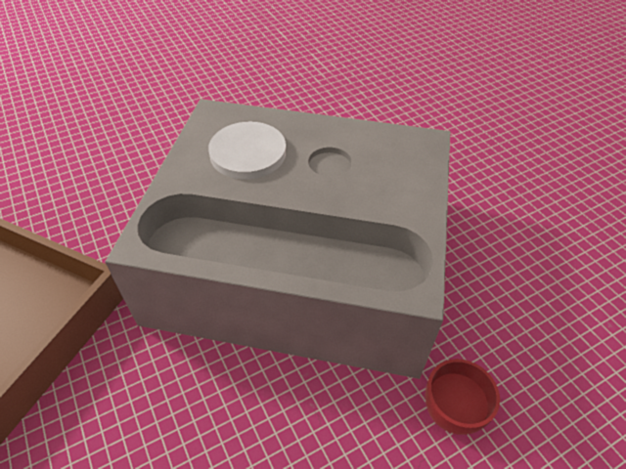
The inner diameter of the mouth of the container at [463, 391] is 39 millimetres.
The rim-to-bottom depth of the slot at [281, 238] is 23 millimetres.
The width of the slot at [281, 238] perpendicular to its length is 51 millimetres.
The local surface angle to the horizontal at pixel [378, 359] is 90 deg.
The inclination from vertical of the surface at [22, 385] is 0 deg.
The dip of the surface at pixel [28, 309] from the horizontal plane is 0 deg.
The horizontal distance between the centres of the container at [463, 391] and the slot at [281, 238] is 134 millimetres.
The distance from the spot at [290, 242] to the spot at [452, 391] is 142 millimetres.
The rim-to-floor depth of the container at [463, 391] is 15 millimetres.
